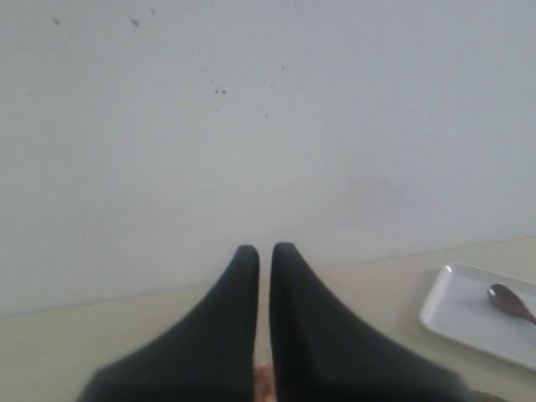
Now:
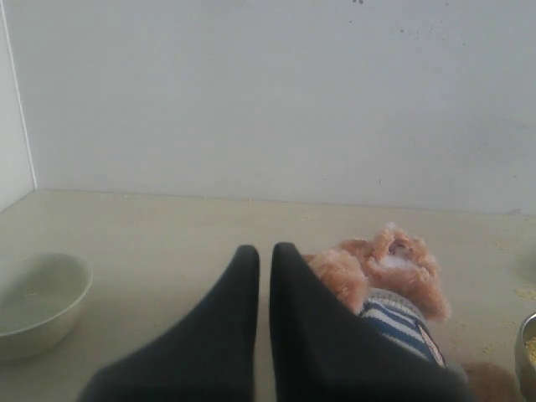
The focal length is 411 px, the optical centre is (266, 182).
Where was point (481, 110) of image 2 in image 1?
[350, 176]
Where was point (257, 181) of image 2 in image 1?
[153, 272]
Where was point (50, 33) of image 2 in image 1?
out of view
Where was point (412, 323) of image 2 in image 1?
out of view
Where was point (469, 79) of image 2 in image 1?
[336, 152]
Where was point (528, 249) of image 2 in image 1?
[408, 298]
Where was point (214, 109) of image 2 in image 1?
[93, 211]
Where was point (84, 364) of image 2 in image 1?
out of view
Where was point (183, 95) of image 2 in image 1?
[55, 203]
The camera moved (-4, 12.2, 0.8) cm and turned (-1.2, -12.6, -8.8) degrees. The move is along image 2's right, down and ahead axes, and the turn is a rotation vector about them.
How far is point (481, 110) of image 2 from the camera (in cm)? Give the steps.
Match in image 1: (350, 176)
Lens distortion: small
Without the rotation = (350, 176) rotated by (1.2, 12.6, 8.8) degrees = (451, 188)
Disparity in y = 188 - 110 = 78 px
Pixels from centre = 188 - 182 = 6 px
Depth = (focal length * move down - pixels from centre * move ahead) / disparity = (411 * 12.2 - 6 * 0.8) / 78 = (5014.2 - 4.8) / 78 = 5009.4 / 78 = 64.2 cm
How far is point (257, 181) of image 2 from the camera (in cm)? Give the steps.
Match in image 1: (153, 272)
Lens distortion: small
Without the rotation = (153, 272) rotated by (1.2, 12.6, 8.8) degrees = (235, 249)
Disparity in y = 249 - 181 = 68 px
Pixels from centre = 249 - 182 = 67 px
Depth = (focal length * move down - pixels from centre * move ahead) / disparity = (411 * 12.2 - 67 * 0.8) / 68 = (5014.2 - 53.6) / 68 = 4960.6 / 68 = 73.0 cm
